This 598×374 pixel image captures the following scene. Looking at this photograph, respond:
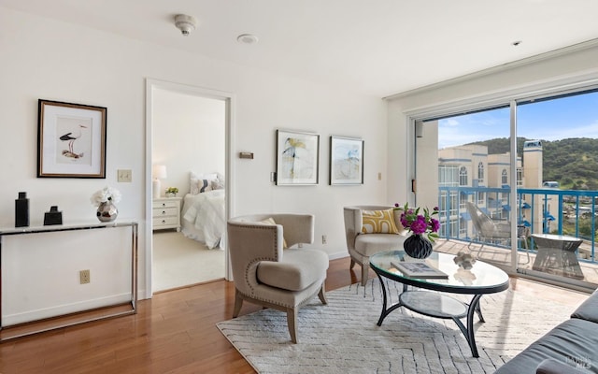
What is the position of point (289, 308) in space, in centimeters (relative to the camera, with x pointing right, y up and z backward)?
(-7, -85, -206)

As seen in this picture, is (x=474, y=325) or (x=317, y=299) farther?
(x=317, y=299)

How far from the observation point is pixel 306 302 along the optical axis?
221cm

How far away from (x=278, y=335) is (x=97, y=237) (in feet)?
5.76

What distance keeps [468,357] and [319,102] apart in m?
3.15

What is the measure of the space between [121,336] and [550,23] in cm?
413

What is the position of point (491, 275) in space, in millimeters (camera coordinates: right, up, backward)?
(1312, -600, -2008)

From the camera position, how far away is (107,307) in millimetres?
2564

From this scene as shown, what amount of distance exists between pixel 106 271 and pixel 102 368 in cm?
103

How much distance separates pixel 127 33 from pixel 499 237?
4545mm

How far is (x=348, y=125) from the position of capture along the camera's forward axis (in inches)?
169

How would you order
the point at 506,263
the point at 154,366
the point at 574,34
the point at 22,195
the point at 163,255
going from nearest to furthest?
the point at 154,366 < the point at 22,195 < the point at 574,34 < the point at 506,263 < the point at 163,255

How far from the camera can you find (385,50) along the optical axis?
2.92m

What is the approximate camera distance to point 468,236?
3.95 m

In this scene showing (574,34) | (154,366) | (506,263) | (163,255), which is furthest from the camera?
(163,255)

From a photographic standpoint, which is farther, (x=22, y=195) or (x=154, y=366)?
(x=22, y=195)

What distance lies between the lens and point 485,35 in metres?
2.63

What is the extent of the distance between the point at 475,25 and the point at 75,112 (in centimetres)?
339

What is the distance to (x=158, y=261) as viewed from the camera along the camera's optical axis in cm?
390

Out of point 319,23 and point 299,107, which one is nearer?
point 319,23

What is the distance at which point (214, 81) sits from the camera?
123 inches

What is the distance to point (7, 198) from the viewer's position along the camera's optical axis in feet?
7.29

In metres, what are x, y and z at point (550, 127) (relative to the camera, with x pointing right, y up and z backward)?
(2.75, 0.65, -3.22)
